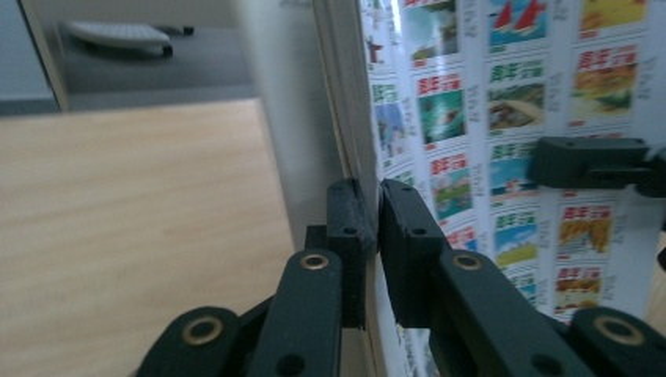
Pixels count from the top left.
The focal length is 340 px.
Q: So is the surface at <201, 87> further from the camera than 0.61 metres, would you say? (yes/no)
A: yes
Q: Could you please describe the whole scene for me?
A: A dark gripper is closed around the edge of what looks like a book or magazine, whose visible page is printed with rows of small colourful pictures under red and green lettering. To the left is a light wood-toned surface, with a grey floor and a pale object with dark feet or wheels in the background.
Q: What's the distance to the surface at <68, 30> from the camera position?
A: ~1.536 metres
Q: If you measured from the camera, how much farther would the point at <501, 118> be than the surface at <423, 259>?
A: ~0.089 metres
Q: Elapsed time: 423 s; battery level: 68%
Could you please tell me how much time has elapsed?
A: The elapsed time is 423 s.
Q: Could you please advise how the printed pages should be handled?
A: Grip gently to avoid creasing them.
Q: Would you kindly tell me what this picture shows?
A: The picture shows a dark gripper holding the edge of a book-like item with a page full of small colourful printed pictures.
